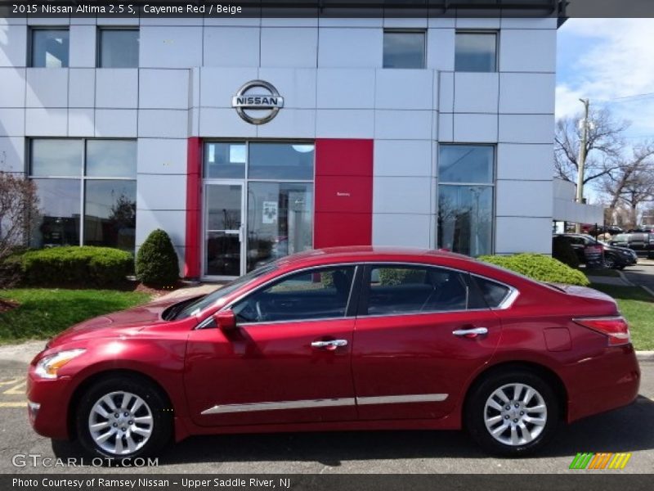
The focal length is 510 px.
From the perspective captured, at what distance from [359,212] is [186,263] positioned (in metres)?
4.18

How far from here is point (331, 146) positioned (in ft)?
38.6

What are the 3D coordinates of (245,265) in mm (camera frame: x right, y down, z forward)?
(-1914, 471, 12070)

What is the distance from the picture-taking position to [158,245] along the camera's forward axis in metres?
11.2

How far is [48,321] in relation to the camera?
778 cm

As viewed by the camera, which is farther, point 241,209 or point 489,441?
point 241,209

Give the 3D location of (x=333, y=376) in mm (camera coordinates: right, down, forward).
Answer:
(49, 931, 3639)

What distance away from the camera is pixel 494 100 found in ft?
39.0

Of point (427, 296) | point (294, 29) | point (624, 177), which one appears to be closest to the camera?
point (427, 296)

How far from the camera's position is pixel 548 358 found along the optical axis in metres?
3.73

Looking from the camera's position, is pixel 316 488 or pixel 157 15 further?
pixel 157 15

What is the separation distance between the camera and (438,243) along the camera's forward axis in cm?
1220

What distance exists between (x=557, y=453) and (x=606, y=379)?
673 millimetres

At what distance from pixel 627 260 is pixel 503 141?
1450 cm

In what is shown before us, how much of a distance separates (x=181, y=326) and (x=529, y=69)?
10986mm

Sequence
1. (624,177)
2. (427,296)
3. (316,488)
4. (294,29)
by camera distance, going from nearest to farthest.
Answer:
(316,488) < (427,296) < (294,29) < (624,177)

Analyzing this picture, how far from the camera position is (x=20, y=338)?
7.18 metres

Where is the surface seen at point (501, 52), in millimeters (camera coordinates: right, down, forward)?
(4050, -4468, 11906)

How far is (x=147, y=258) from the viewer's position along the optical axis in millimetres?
11125

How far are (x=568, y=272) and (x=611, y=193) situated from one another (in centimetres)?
6375

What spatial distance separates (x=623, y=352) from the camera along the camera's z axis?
12.7ft

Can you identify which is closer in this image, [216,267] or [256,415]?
[256,415]

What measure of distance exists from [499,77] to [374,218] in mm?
4378
